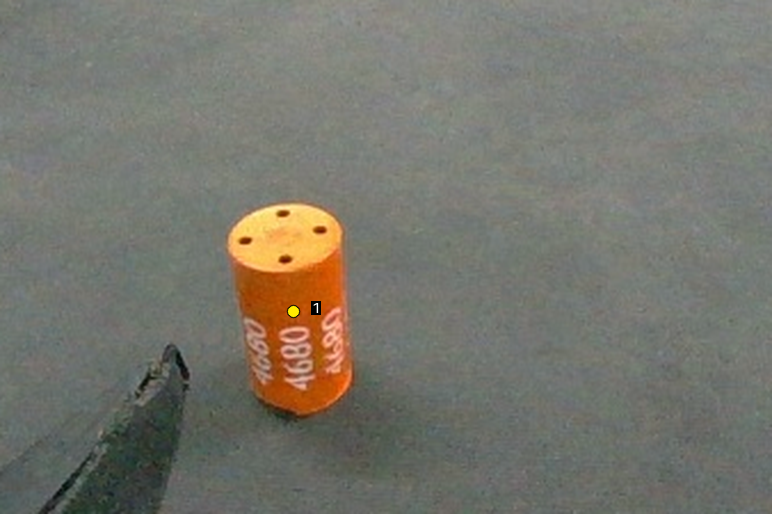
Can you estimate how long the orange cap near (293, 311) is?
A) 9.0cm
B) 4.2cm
A) 9.0cm
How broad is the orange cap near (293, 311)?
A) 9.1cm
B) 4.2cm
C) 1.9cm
B) 4.2cm
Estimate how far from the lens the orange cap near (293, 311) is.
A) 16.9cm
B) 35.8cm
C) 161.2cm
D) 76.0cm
B) 35.8cm
